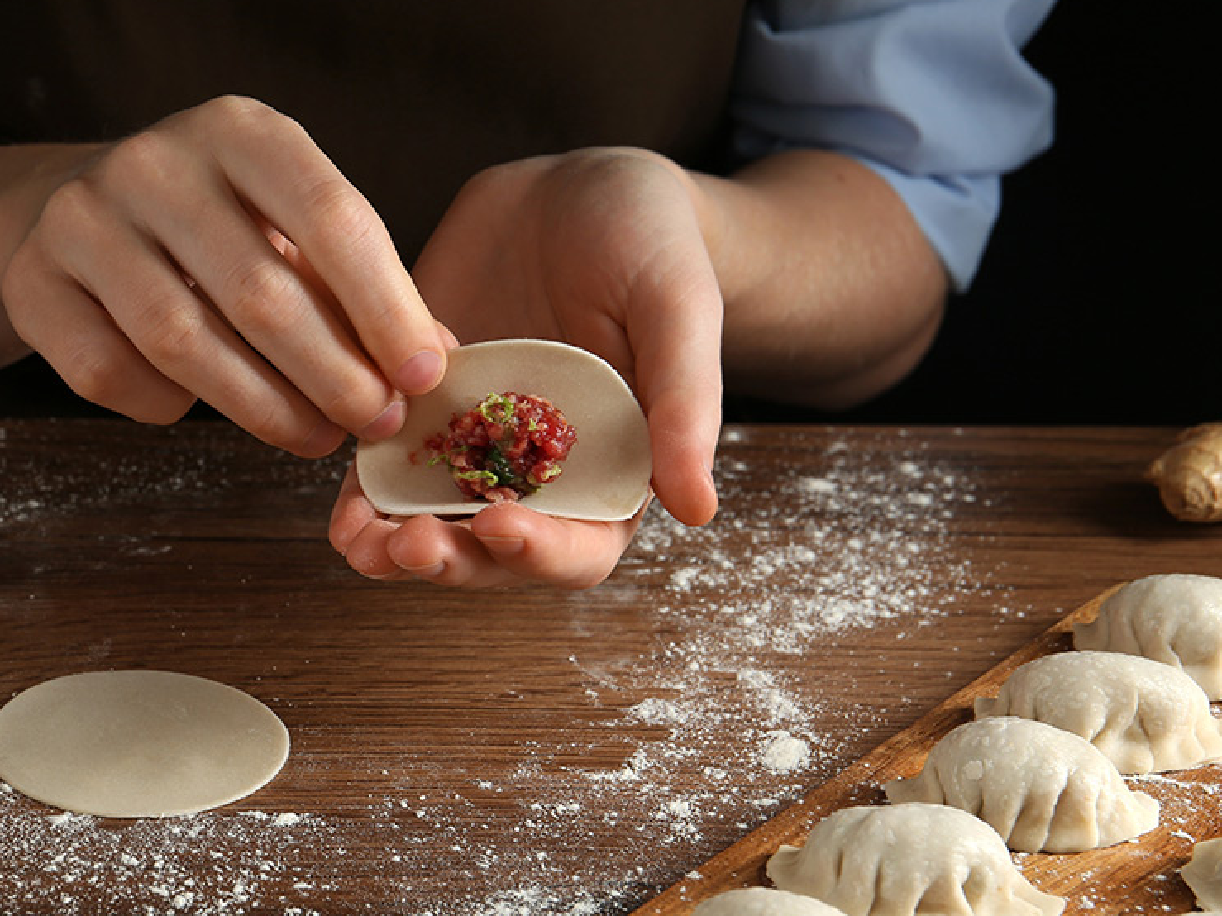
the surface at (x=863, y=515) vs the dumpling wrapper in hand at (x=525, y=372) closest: the dumpling wrapper in hand at (x=525, y=372)
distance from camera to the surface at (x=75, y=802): 62 centimetres
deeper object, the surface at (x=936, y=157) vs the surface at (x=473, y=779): the surface at (x=936, y=157)
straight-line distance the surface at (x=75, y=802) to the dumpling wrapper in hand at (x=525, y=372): 19 centimetres
